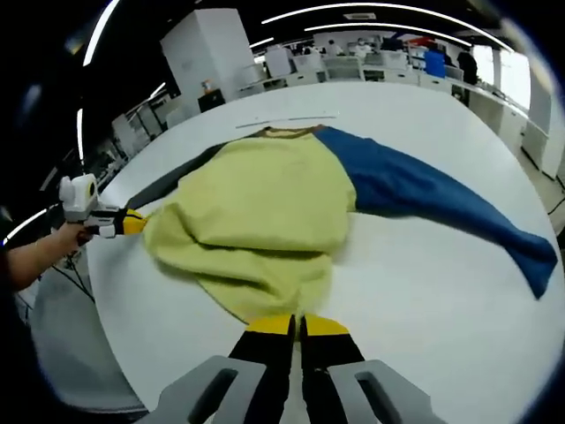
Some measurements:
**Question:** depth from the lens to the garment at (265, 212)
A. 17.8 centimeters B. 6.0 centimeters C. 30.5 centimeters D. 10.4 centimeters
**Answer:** A. 17.8 centimeters

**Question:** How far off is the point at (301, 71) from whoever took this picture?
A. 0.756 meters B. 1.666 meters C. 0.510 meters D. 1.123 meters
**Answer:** B. 1.666 meters

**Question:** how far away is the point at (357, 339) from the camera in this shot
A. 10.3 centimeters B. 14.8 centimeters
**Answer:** A. 10.3 centimeters

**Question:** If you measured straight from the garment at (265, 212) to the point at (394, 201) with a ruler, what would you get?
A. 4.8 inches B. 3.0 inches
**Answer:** A. 4.8 inches

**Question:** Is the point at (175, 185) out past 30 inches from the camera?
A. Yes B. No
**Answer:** B. No

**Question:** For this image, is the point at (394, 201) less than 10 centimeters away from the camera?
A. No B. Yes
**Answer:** A. No

